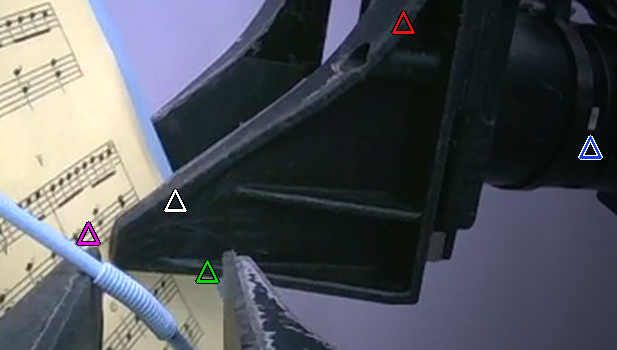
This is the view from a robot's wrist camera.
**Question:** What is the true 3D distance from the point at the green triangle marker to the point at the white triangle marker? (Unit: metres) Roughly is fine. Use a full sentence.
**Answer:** The distance from the point at the green triangle marker to the point at the white triangle marker is 0.02m.

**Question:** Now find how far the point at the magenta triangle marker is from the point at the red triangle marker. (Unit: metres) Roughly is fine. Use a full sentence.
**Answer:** The direct distance between the point at the red triangle marker and the point at the magenta triangle marker works out to 0.10m.

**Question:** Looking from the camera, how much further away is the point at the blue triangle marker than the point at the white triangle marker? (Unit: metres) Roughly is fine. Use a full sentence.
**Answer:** The camera's distance to the point at the blue triangle marker is greater than its distance to the point at the white triangle marker by 0.05m.

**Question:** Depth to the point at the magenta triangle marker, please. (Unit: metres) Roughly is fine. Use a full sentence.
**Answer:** From where the picture was taken, the point at the magenta triangle marker is about 0.21m away.

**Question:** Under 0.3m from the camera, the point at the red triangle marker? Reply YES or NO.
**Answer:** YES

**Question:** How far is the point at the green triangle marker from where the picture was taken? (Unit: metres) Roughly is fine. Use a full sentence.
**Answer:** The distance between the lens and the point at the green triangle marker is 0.20m.

